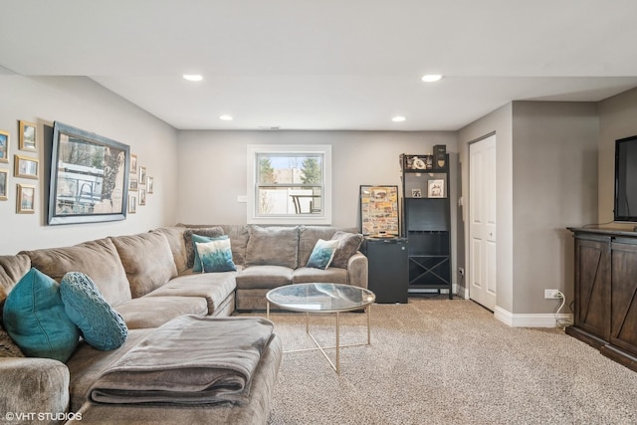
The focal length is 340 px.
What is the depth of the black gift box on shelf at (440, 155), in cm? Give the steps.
Opposite edges: (440, 144), (440, 169)
Real span ≈ 33.8 cm
Span in pixels = 169 - 144 = 25 px
Distance = focal length × real span / span in pixels = 340 × 33.8 / 25 = 459.7 cm
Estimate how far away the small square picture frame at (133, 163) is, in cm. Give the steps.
Opposite edges: (134, 154), (133, 173)
Real span ≈ 20.9 cm
Span in pixels = √((134 - 133)² + (173 - 154)²) = 19 px
Distance = focal length × real span / span in pixels = 340 × 20.9 / 19 = 374.0 cm
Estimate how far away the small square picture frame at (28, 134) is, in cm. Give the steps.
Opposite edges: (27, 121), (27, 151)
Real span ≈ 20.0 cm
Span in pixels = 151 - 121 = 30 px
Distance = focal length × real span / span in pixels = 340 × 20.0 / 30 = 226.7 cm
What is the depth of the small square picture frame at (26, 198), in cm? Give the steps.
Opposite edges: (25, 184), (25, 214)
Real span ≈ 19.8 cm
Span in pixels = 214 - 184 = 30 px
Distance = focal length × real span / span in pixels = 340 × 19.8 / 30 = 224.4 cm
